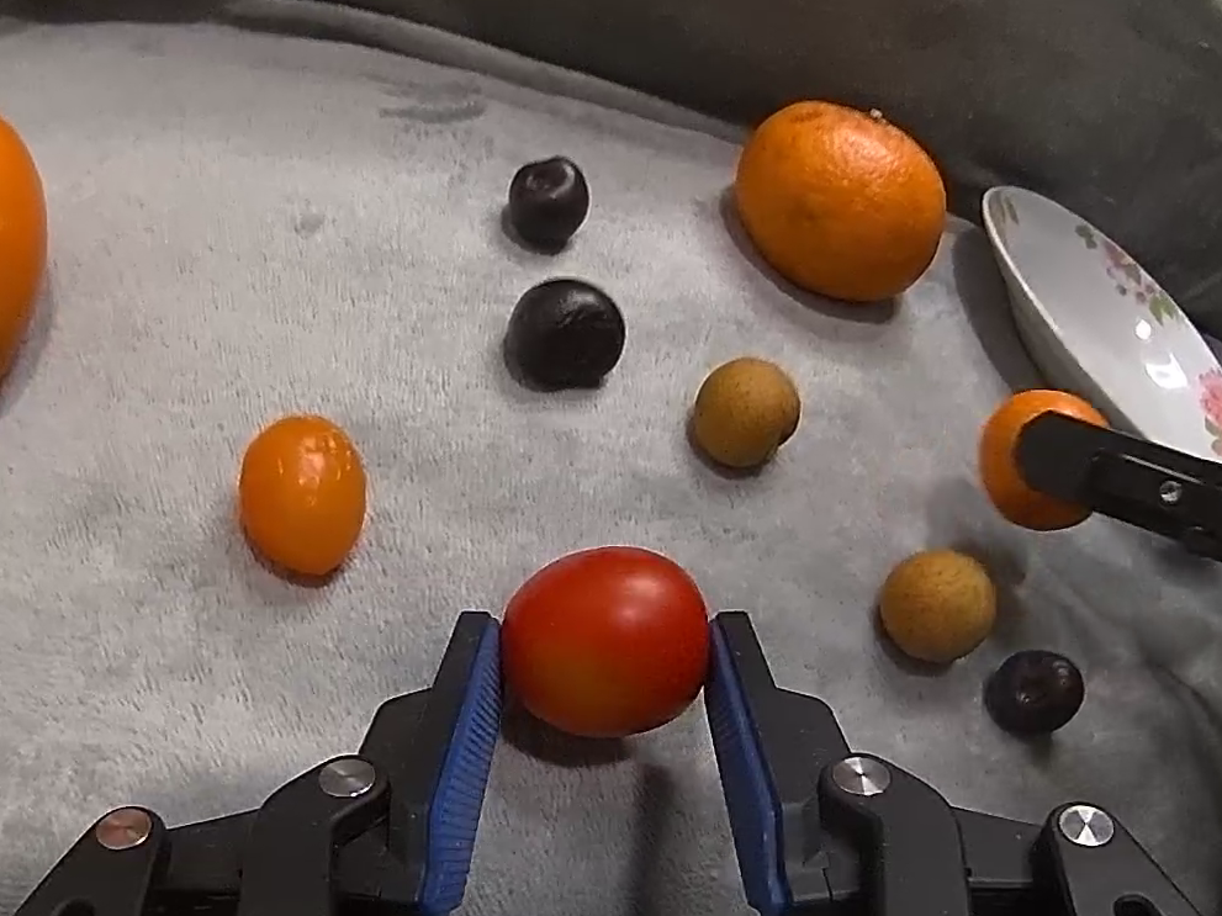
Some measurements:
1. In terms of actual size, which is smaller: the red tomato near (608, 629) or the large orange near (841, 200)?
the red tomato
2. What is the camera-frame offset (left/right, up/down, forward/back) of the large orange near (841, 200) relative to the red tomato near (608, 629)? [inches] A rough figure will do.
right 3 inches; up 4 inches; forward 4 inches
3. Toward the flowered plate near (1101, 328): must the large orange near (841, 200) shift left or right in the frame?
right
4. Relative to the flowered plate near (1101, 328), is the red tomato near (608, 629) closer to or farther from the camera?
closer
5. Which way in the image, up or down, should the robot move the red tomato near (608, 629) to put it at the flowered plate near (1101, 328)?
up
